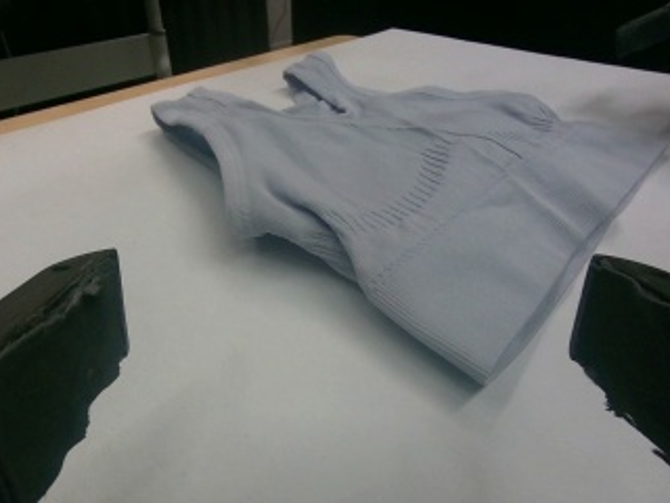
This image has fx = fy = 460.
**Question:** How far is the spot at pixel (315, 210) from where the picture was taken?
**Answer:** around 21.5 cm

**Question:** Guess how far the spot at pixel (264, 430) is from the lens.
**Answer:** around 16.1 cm

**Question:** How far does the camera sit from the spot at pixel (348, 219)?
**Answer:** around 21.3 cm

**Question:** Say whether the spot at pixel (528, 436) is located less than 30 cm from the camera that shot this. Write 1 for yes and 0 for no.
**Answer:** 1

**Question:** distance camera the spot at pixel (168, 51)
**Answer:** around 173.9 cm

